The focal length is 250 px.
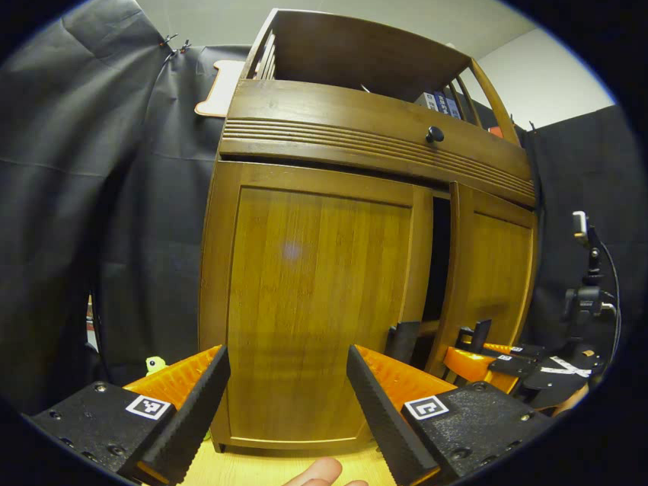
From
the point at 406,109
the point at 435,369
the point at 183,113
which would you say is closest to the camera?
the point at 435,369

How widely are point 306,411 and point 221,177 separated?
1.057ft

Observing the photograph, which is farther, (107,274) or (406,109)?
(107,274)

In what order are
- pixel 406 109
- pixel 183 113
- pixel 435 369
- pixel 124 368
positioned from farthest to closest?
pixel 183 113 → pixel 124 368 → pixel 406 109 → pixel 435 369

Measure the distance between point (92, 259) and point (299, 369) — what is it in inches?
21.81

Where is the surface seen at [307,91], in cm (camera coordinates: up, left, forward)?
(22.3, 1.4, 25.9)

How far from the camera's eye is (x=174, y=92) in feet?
1.897

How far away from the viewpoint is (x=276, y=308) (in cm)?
22.8

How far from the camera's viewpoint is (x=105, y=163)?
37.2 cm

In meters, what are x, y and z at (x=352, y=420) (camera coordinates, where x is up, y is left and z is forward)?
(-0.265, -0.049, 0.241)

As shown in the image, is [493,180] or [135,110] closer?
[493,180]

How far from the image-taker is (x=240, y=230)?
0.224 metres

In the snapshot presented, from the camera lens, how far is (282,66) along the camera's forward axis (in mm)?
578

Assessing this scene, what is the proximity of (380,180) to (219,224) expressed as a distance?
176mm

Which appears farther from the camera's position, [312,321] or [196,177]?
[196,177]

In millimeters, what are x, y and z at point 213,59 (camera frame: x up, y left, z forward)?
(865, 416, 649)

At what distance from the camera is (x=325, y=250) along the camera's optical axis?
0.786ft

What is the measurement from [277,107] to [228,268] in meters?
0.219

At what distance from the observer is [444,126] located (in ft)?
0.937

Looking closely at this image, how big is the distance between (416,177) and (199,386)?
29.6 cm

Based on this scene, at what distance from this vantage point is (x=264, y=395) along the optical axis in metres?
0.221

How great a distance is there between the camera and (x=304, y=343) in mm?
232

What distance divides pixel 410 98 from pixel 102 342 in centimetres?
125.9
